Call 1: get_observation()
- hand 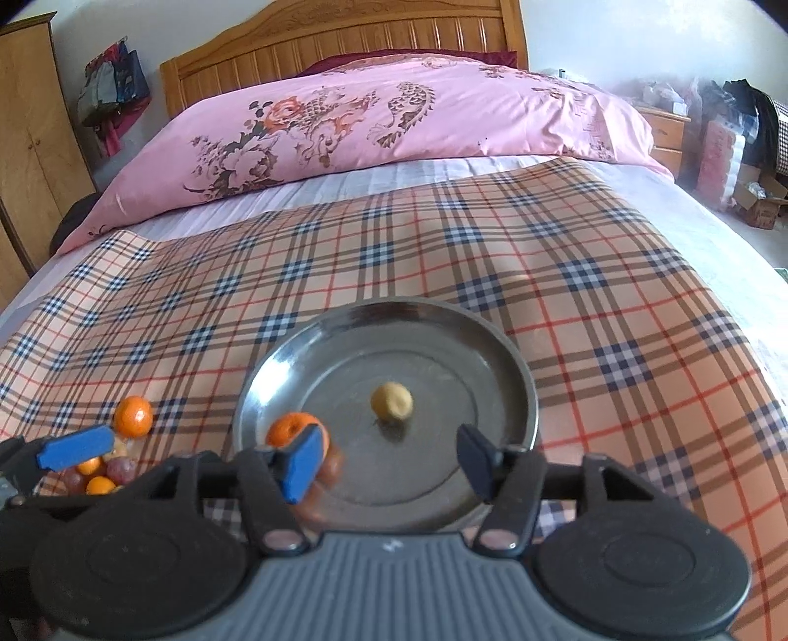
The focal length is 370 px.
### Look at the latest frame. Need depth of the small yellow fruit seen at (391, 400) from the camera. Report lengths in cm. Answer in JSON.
{"value_cm": 25.4}

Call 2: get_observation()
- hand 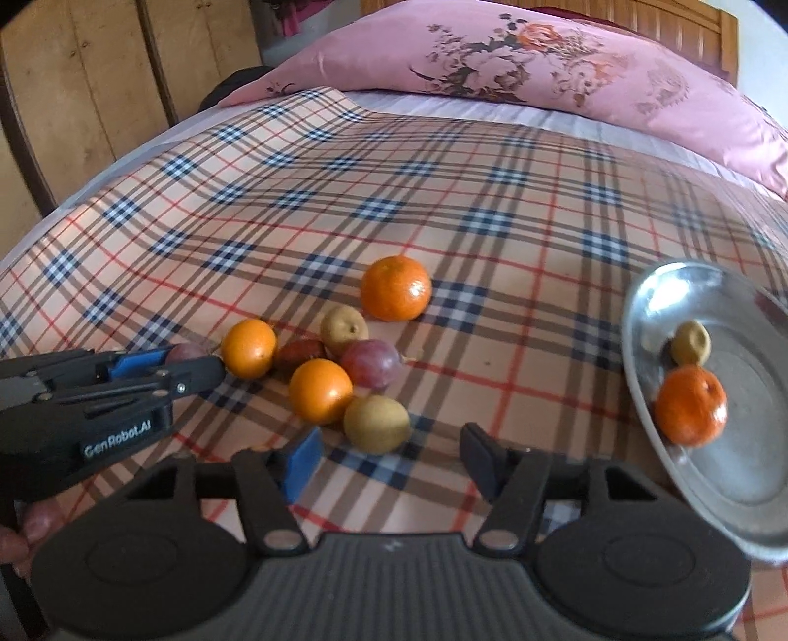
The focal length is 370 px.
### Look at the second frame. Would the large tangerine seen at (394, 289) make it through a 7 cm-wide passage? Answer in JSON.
{"value": true}

